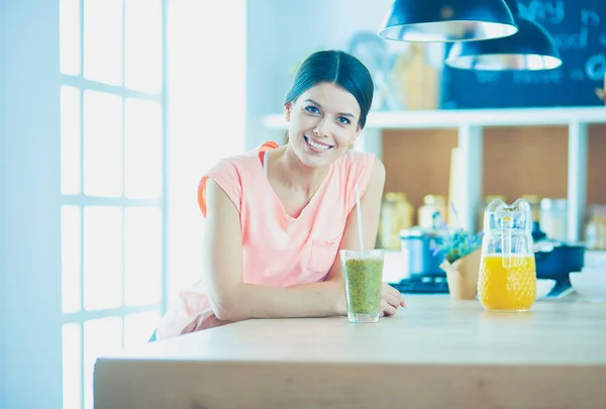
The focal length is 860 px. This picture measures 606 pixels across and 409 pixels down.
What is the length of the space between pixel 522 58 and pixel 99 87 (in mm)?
1657

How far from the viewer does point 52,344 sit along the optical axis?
2.92 metres

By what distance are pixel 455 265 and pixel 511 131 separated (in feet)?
8.09

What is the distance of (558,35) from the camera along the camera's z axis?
442cm

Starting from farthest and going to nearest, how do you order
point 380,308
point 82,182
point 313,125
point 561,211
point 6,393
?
point 561,211
point 82,182
point 6,393
point 313,125
point 380,308

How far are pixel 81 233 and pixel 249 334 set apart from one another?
2074 millimetres

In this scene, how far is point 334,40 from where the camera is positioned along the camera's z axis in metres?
4.75

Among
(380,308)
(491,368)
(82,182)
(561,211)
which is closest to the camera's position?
(491,368)

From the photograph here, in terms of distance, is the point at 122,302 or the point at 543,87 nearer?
the point at 122,302

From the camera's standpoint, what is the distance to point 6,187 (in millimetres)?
2695

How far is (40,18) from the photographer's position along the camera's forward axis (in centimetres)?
279

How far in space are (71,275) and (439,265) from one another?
5.14 feet

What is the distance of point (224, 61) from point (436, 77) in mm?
1097

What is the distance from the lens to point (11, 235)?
8.92ft

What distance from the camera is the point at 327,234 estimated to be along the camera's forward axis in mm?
2143

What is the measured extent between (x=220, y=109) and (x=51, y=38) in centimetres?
157

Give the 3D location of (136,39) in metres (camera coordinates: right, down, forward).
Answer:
(-0.74, -0.73, 3.82)

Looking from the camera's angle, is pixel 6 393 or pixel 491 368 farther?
pixel 6 393

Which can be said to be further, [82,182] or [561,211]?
[561,211]

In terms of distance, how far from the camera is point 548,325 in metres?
1.58

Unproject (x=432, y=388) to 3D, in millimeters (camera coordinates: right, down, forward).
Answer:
(168, 238, 1115)

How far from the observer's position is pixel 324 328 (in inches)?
60.2

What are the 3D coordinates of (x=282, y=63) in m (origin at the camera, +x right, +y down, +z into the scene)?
(-0.12, -0.79, 4.80)
